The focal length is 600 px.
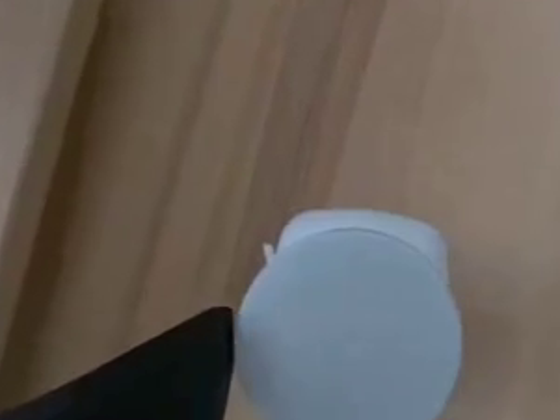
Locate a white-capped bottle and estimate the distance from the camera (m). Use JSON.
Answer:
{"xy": [352, 359], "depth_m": 0.097}

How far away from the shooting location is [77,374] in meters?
0.197

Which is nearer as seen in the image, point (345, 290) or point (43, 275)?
point (345, 290)

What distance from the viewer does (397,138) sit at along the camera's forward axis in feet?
0.610

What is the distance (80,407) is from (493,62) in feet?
0.520

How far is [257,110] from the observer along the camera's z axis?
0.195 metres

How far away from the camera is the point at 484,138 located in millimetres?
181

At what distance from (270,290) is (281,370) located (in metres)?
0.014

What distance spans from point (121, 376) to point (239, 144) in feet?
0.405

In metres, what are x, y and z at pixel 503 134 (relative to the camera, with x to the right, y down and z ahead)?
(0.069, -0.023, 0.180)

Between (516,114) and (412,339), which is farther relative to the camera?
(516,114)

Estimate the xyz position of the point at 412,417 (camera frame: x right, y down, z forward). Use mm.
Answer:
(22, 35, 97)

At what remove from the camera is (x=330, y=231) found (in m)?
0.101

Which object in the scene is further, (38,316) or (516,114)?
(38,316)

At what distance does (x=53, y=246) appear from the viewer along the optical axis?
20.3 centimetres

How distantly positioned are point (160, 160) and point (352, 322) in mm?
118

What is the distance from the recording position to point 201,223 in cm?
19.5

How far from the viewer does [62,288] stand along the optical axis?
0.201 meters
